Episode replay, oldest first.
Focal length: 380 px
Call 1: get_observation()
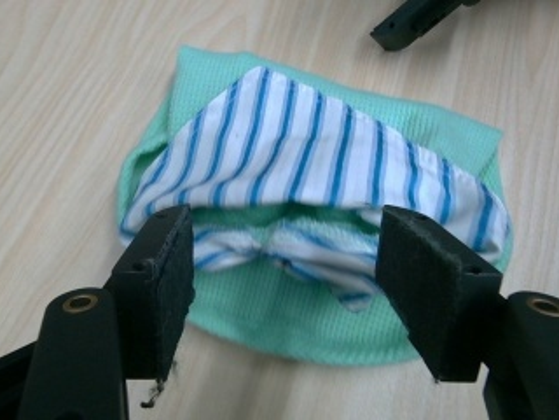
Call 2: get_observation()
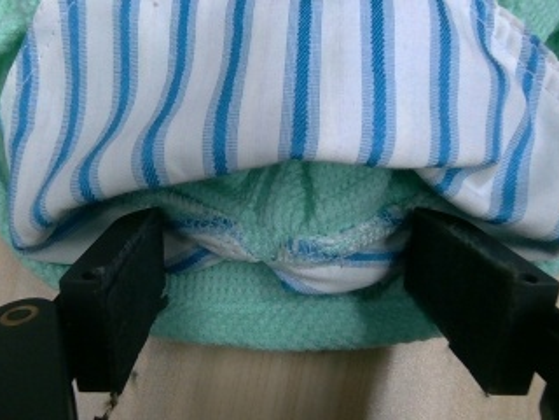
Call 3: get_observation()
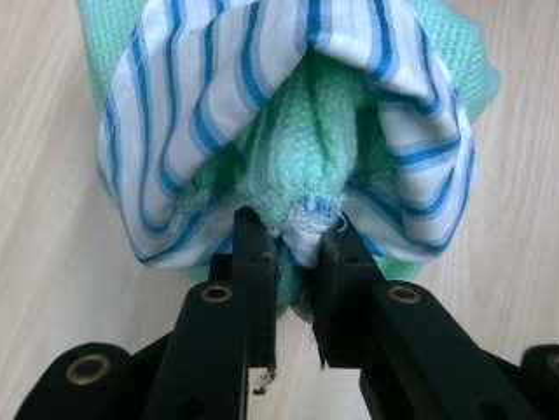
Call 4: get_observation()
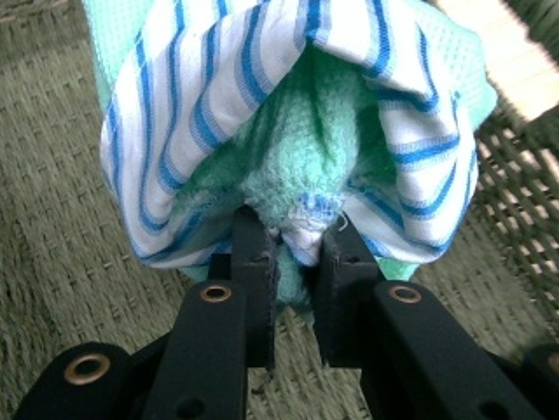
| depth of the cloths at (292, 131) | 8.7 cm |
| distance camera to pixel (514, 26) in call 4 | 29.4 cm |
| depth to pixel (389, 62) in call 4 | 7.2 cm |
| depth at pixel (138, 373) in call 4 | 6.1 cm |
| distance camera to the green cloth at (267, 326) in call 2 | 9.1 cm |
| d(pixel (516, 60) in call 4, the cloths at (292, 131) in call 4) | 27.5 cm |
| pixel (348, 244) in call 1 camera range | 14.3 cm |
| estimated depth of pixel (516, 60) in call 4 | 28.5 cm |
